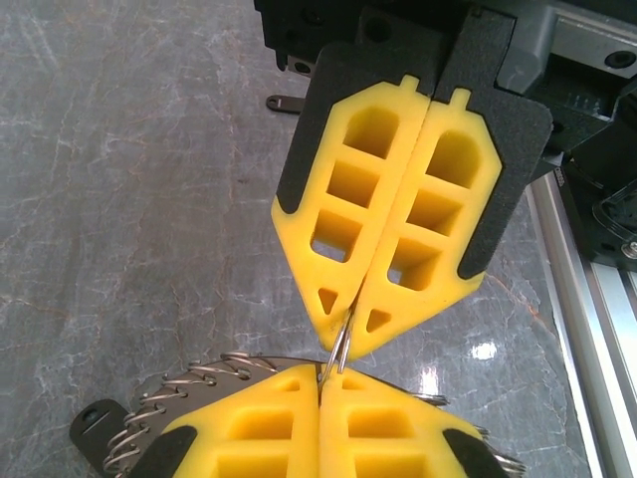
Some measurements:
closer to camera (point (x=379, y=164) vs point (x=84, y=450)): point (x=379, y=164)
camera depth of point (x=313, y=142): 3.4 inches
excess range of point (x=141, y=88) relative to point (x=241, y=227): 2.7 inches
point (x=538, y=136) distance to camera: 3.2 inches
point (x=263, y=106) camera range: 13.5 inches
